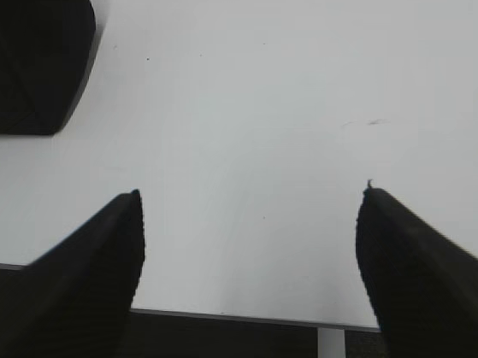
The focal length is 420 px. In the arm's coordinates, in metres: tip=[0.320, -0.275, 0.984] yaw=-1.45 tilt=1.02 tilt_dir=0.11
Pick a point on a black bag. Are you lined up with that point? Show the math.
Black bag: at (38, 25)
Where the gripper would land if lowered vertically: (246, 340)
Error right in the picture: about -0.163 m
Error up in the picture: about 0.218 m
Picture right, in the arm's axes = (cos(yaw), sin(yaw)) = (cos(-1.45), sin(-1.45)) = (0.121, -0.993)
Picture up, in the arm's axes = (-sin(yaw), cos(yaw)) = (0.993, 0.121)
Move = error right * picture right + error up * picture up = -0.163 * (0.121, -0.993) + 0.218 * (0.993, 0.121) = (0.197, 0.188) m
Goal = tip + move = (0.320, -0.275) + (0.197, 0.188) = (0.517, -0.087) m
Length of the move = sqrt(0.197^2 + 0.188^2) = 0.272 m
Lined up (within 0.02 m)? 0.272 >= 0.02, so no
